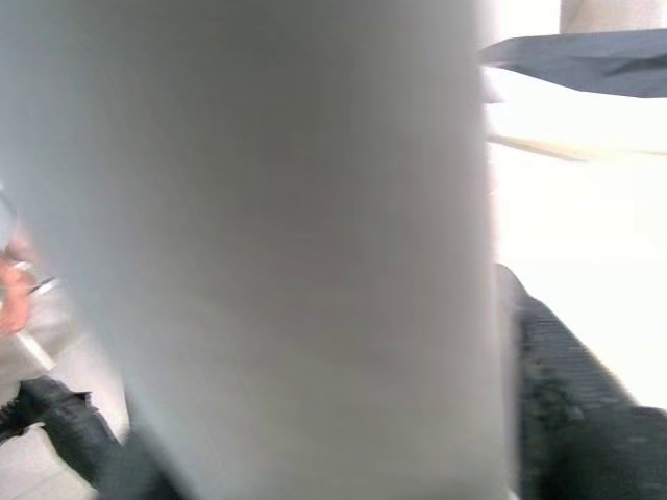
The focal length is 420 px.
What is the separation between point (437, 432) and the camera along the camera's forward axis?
0.06 m

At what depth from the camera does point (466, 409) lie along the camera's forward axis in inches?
2.37

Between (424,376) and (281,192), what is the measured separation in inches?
1.25

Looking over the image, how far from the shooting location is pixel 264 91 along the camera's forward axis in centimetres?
4.8

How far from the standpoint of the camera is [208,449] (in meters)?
0.06

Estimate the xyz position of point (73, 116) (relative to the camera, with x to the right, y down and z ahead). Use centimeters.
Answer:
(-3.1, -1.6, 5.1)

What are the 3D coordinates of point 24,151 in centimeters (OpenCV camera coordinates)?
(-3.9, -1.2, 5.4)

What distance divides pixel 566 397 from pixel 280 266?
45mm

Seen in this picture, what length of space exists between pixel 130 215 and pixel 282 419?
0.116ft

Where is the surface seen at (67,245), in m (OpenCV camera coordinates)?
(-0.036, 0.000, 0.057)

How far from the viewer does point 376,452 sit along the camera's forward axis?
63 mm

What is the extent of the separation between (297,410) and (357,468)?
14mm

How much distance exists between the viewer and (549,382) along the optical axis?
6.1cm

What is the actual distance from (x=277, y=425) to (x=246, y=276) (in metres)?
0.02

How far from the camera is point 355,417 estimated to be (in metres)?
0.06

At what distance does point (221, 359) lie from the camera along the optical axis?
0.06 m

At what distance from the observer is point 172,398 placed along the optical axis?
0.06m

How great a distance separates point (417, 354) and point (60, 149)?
53 mm
